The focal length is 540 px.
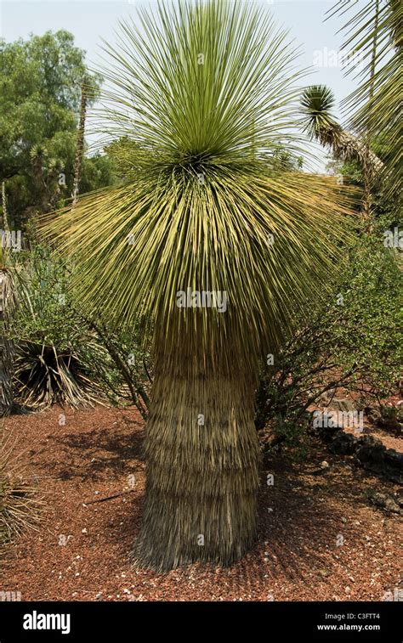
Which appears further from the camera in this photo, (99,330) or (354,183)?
(354,183)

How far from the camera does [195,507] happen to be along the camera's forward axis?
413cm

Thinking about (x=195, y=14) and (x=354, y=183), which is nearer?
(x=195, y=14)

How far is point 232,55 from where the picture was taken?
385 cm

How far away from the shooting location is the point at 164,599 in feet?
12.9

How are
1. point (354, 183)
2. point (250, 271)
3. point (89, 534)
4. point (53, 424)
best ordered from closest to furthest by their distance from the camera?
point (250, 271), point (89, 534), point (53, 424), point (354, 183)

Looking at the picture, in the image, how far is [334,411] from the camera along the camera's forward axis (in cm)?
852

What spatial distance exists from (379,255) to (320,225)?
7.49ft

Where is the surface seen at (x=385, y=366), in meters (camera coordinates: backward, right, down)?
(-5.70, 1.94, 0.48)

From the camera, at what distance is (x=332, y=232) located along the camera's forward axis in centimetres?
384

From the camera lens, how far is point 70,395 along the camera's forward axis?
9461 millimetres

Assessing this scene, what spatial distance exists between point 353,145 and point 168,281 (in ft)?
47.2

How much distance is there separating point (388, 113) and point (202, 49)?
1.42 metres

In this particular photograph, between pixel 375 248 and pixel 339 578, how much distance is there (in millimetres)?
3402

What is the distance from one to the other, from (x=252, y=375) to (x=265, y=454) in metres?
2.64

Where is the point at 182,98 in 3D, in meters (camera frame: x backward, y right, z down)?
(-3.81, -0.14, -1.58)

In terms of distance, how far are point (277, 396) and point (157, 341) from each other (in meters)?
2.10

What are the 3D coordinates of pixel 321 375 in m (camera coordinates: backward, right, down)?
(-6.12, 1.36, 0.62)

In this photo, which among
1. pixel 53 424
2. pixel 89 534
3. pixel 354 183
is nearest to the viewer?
pixel 89 534

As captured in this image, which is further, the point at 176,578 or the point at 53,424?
the point at 53,424

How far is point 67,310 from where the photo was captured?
244 inches

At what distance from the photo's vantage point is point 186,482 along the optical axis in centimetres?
412

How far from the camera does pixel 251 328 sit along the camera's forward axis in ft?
12.4
